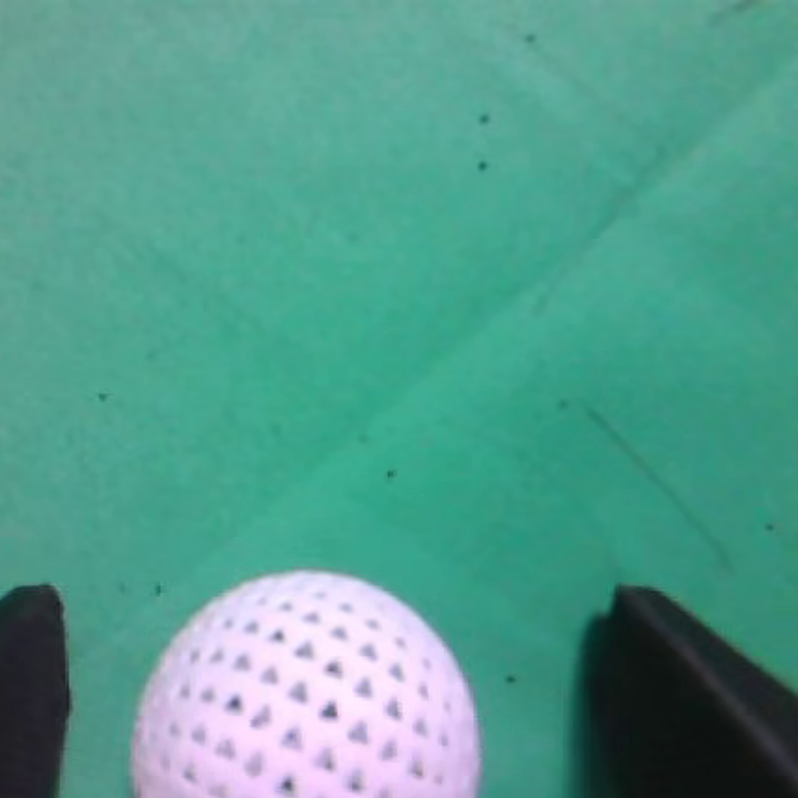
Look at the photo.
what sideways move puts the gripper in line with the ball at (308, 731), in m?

0.004m to the left

